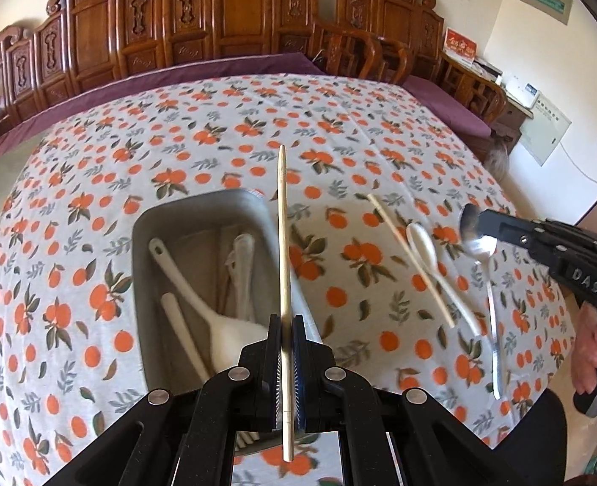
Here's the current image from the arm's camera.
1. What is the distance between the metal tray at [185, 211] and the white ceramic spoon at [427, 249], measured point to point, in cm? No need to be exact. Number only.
27
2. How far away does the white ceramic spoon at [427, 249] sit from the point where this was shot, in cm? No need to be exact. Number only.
29
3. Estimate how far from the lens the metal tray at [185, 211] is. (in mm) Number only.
229
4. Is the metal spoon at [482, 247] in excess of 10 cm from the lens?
Yes
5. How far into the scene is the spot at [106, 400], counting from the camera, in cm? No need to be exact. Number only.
15
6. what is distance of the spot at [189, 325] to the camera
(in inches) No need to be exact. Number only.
8
